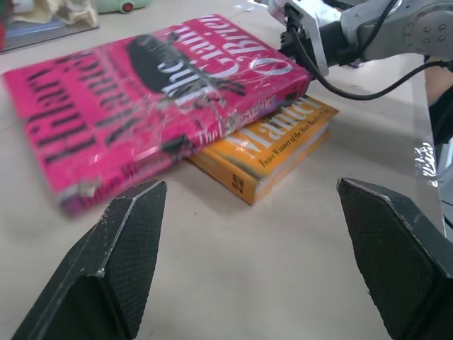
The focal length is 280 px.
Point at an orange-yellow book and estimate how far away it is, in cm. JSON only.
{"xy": [272, 145], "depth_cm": 23.5}
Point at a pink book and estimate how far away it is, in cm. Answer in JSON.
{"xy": [142, 106], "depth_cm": 21.7}
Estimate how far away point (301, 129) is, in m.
0.26
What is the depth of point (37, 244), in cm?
17.0
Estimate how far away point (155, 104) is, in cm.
21.9
